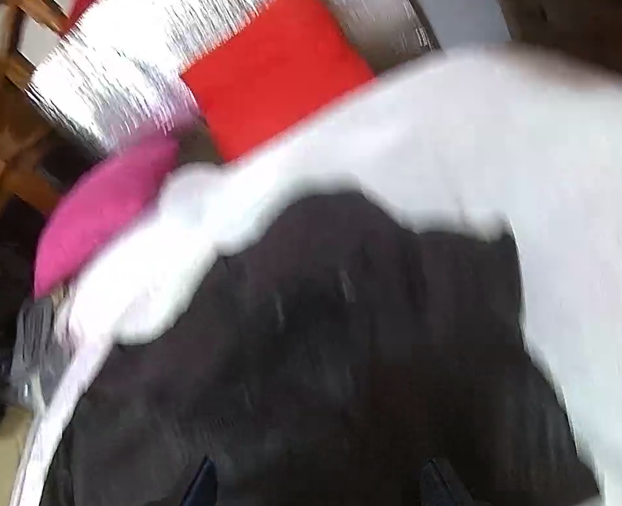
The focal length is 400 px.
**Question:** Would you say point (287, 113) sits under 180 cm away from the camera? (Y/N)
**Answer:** Y

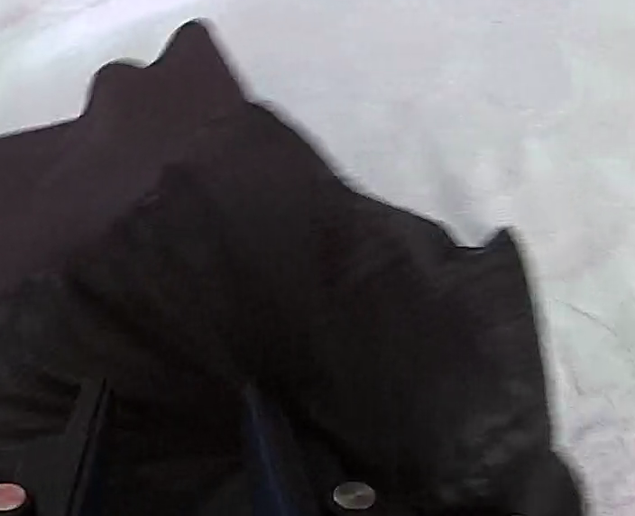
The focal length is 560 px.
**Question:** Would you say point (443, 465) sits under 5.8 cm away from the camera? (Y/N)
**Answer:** N

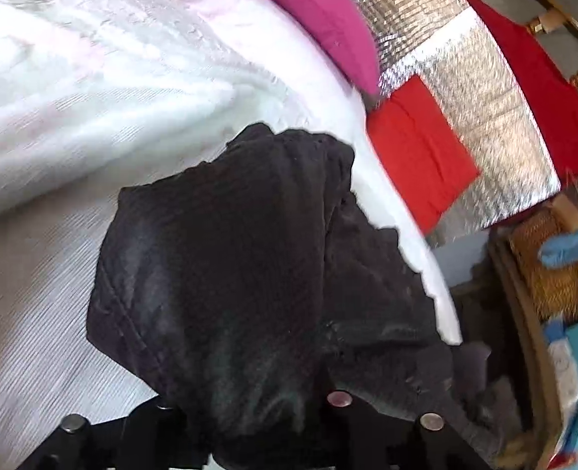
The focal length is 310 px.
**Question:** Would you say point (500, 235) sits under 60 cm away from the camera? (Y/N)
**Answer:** N

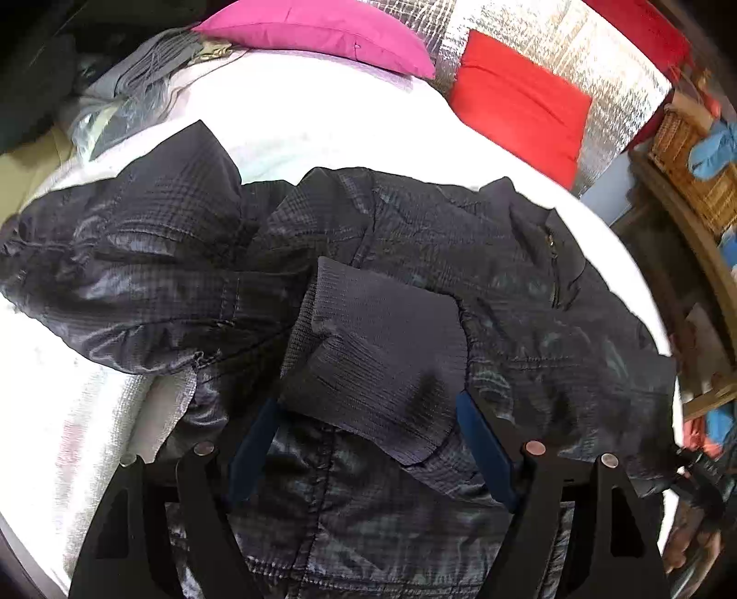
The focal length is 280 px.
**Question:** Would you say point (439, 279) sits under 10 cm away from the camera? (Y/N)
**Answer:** N

